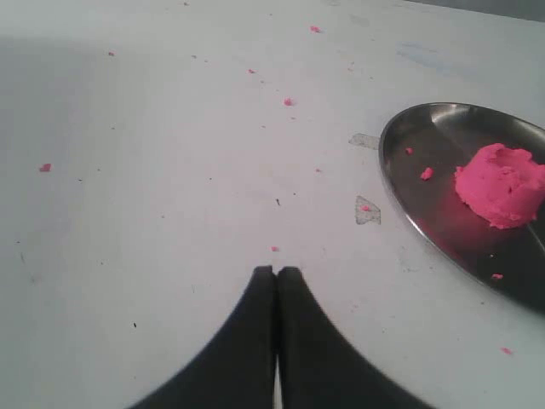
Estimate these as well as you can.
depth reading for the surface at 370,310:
10.6 inches
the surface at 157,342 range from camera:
9.0 inches
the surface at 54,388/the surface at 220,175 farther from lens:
The surface at 220,175
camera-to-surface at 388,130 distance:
15.6 inches
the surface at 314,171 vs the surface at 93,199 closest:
The surface at 93,199
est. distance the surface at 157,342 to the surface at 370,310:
5.2 inches
